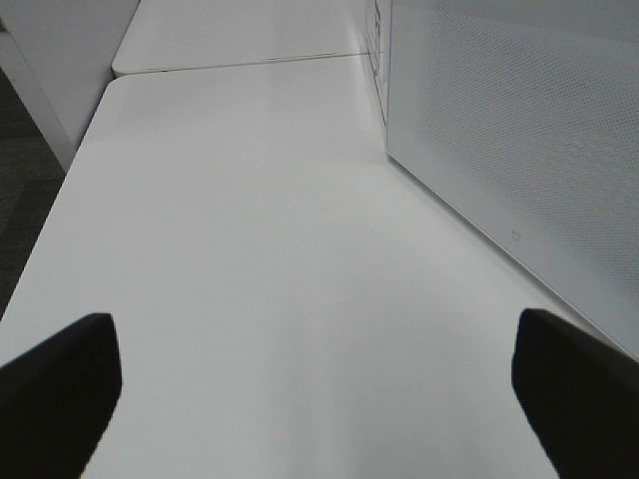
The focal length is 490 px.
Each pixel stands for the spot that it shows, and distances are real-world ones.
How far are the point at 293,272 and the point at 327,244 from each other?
0.145 ft

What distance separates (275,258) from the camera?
45.8 centimetres

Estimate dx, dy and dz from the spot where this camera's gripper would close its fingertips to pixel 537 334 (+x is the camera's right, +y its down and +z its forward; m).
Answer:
(0.049, -0.006, -0.010)

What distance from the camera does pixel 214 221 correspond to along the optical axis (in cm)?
49.8

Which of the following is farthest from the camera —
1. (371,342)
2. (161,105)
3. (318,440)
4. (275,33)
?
(275,33)

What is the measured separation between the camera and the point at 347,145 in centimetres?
56.1

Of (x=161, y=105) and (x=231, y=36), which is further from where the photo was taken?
(x=231, y=36)

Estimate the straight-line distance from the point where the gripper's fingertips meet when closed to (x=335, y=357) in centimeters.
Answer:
27.6

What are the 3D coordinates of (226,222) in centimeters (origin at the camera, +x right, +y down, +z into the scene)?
(-9.2, 0.4, 49.6)

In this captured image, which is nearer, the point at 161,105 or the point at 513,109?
the point at 513,109

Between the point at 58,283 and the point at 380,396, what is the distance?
310 millimetres

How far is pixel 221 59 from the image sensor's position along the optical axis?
0.717 m

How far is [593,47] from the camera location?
11.14 inches

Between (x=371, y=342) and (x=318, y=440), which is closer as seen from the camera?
(x=318, y=440)

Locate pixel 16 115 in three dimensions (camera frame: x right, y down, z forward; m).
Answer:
(-1.094, -0.373, 1.808)

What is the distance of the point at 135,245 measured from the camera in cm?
48.4

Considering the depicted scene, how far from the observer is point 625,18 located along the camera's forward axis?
10.22 inches

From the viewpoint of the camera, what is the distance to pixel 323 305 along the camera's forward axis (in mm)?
419

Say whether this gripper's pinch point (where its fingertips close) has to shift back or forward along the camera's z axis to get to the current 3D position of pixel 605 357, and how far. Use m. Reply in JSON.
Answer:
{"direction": "back", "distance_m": 0.027}

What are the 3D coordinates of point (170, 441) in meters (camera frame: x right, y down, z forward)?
(-0.105, 0.159, 0.353)

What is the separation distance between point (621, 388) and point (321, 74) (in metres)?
0.625

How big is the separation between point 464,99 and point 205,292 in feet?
0.901

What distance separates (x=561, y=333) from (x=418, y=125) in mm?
386

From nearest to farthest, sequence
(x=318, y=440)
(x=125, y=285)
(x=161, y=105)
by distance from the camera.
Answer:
(x=318, y=440), (x=125, y=285), (x=161, y=105)

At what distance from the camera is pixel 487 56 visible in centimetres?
35.6

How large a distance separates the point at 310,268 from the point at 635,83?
278 millimetres

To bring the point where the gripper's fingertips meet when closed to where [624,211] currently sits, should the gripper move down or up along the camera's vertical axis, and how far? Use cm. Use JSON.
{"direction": "up", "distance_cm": 3.6}
